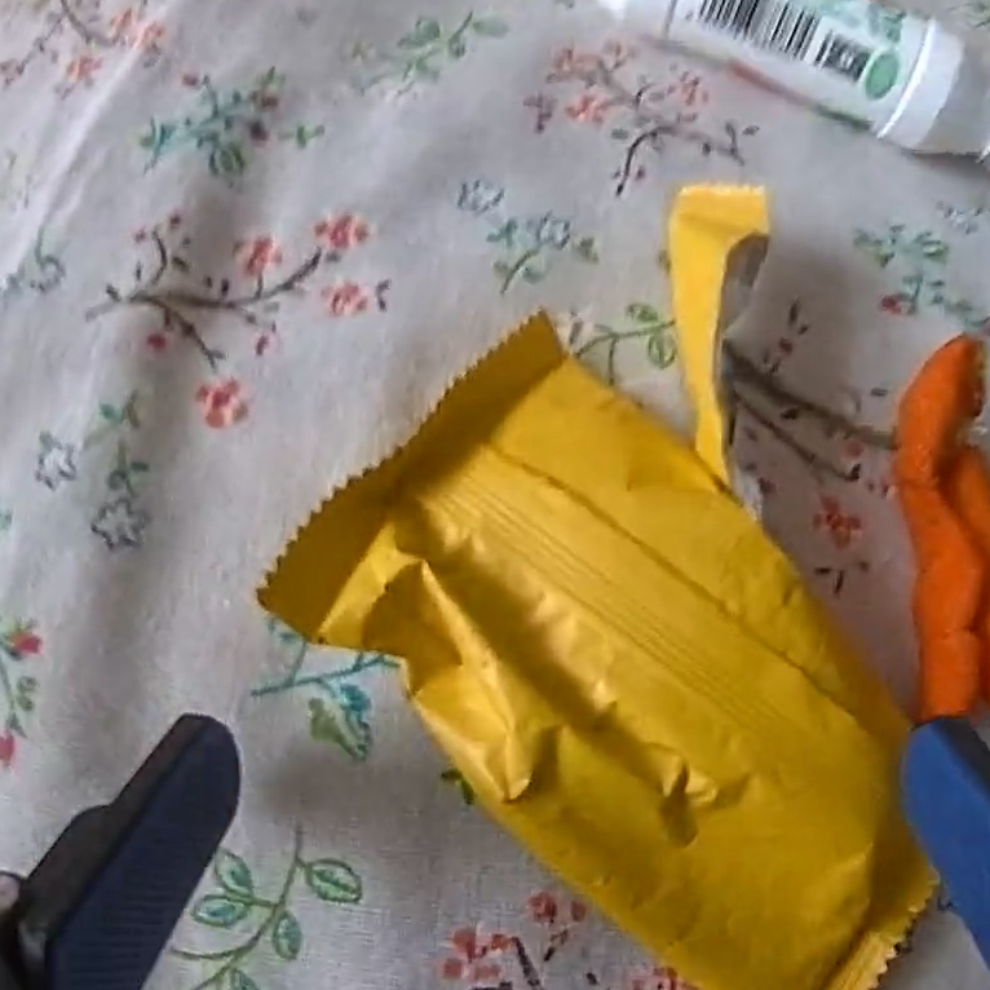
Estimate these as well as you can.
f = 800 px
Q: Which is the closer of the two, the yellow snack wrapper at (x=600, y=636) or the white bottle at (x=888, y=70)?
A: yellow snack wrapper
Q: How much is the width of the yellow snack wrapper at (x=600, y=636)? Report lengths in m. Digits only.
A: 0.058
